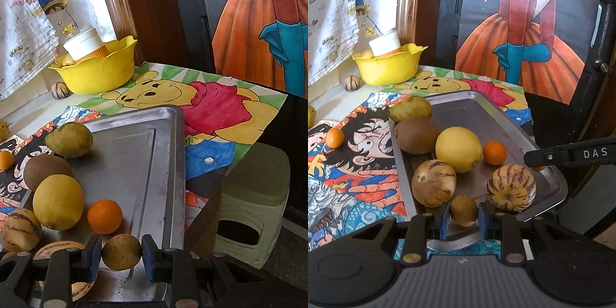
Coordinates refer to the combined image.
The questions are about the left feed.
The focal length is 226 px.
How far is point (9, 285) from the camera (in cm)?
6.1
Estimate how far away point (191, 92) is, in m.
0.396
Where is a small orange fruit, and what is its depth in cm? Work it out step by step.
Pixel: (105, 216)
Edges: (90, 227), (120, 206)
Span in the image = sqrt((120 - 90)^2 + (227 - 206)^2) = 37 px
Physical span ≈ 3.4 cm
Depth = focal length * physical span / span in the image = 226 * 3.4 / 37 = 20.8 cm
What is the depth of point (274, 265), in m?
0.676
